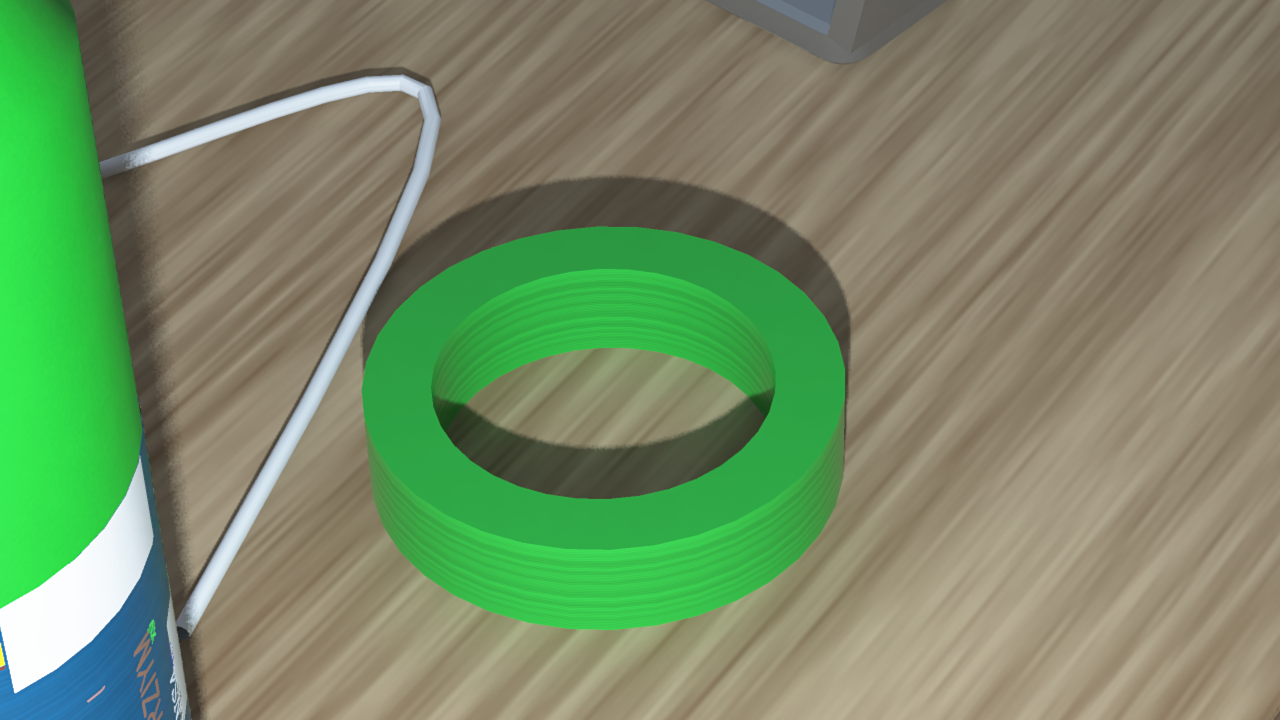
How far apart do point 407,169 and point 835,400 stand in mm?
155

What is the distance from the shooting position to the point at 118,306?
21.05 inches

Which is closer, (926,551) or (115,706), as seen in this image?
(115,706)

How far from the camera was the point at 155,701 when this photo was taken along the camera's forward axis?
573 millimetres

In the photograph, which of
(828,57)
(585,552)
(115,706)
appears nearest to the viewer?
(115,706)

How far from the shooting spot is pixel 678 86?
2.880ft

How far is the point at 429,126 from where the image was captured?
0.861 m

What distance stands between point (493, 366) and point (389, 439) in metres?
0.053

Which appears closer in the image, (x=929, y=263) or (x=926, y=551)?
(x=926, y=551)

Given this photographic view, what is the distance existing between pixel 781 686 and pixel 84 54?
28.7 cm

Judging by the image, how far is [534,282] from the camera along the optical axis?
0.785 m

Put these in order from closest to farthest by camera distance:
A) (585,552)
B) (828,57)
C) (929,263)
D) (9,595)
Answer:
(9,595) < (585,552) < (929,263) < (828,57)

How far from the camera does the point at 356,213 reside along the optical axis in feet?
2.764

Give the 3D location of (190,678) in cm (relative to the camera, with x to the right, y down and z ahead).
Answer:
(-9.5, 6.7, 72.7)

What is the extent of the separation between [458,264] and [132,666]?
0.243 meters

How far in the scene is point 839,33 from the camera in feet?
2.860

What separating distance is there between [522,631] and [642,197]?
0.149 m

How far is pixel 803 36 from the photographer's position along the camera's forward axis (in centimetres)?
88.2

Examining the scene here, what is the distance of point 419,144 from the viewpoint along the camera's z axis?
33.74 inches

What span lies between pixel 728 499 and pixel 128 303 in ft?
0.566

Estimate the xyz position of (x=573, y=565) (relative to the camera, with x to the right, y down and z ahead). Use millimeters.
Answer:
(-14, 43, 722)

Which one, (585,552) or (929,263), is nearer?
(585,552)

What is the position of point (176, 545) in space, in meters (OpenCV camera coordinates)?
(-0.102, 0.041, 0.757)
